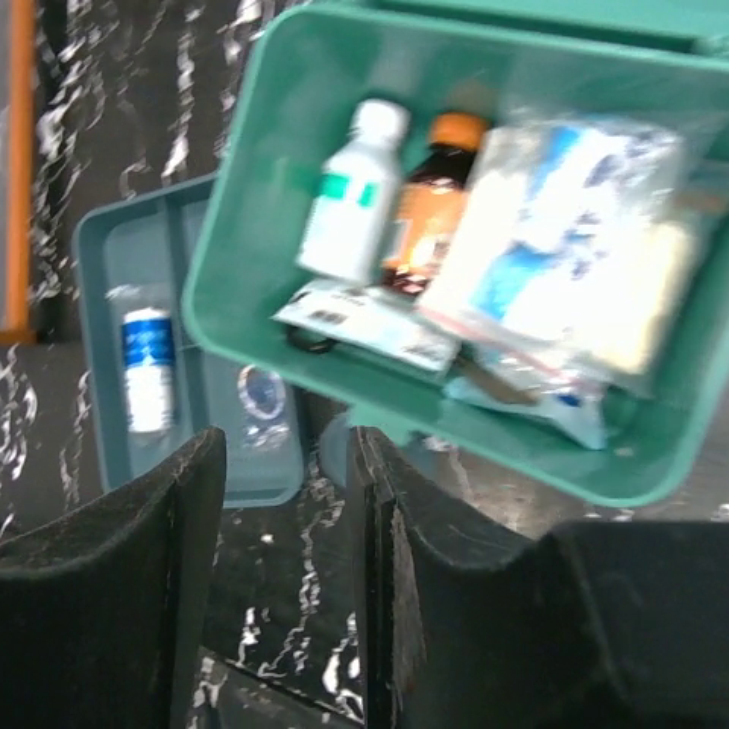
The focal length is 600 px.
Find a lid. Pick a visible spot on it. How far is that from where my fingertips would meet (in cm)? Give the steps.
Where the fingertips would meet: pixel (284, 437), depth ≈ 14.9 cm
Lid: pixel (456, 129), depth ≈ 31.7 cm
Forward = object depth - fingertip depth = 31.7 - 14.9 = 16.8 cm
Right of the fingertips ≈ 8.2 cm
Down from the fingertips ≈ -14.5 cm
Distance = sqrt(forward^2 + right^2 + down^2) = sqrt(16.8^2 + 8.2^2 + (-14.5)^2) = 23.7 cm
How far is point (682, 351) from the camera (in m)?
0.25
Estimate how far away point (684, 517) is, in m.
0.31
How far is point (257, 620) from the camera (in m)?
0.41
